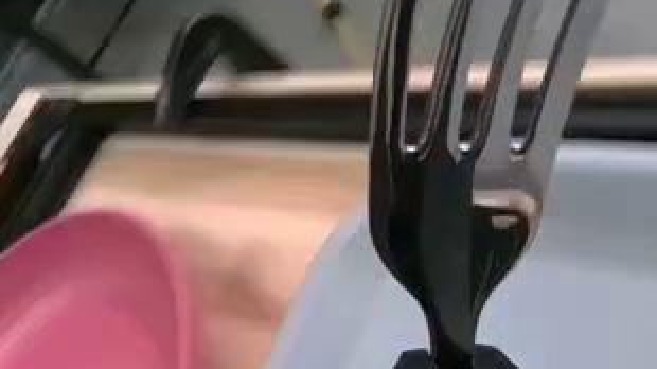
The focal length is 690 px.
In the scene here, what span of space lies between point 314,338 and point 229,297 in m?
0.082

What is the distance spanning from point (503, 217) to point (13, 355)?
35.8 centimetres

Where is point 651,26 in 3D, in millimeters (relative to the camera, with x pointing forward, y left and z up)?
(1284, -609, 297)

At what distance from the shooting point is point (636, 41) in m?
1.286

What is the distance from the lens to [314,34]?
201.7cm

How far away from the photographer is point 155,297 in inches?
13.14

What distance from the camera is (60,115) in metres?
0.501

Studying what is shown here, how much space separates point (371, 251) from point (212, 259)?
0.353 ft

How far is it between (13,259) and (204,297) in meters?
0.126

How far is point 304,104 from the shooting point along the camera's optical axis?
345 mm

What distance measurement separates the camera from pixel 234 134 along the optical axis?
388 mm

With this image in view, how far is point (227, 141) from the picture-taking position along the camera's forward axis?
390 mm

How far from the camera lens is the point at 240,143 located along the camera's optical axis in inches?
15.04

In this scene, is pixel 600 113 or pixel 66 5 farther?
pixel 66 5

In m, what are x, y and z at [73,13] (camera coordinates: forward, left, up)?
(3.274, 1.132, 0.750)

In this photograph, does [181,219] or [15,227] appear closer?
[181,219]

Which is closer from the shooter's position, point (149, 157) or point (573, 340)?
point (573, 340)
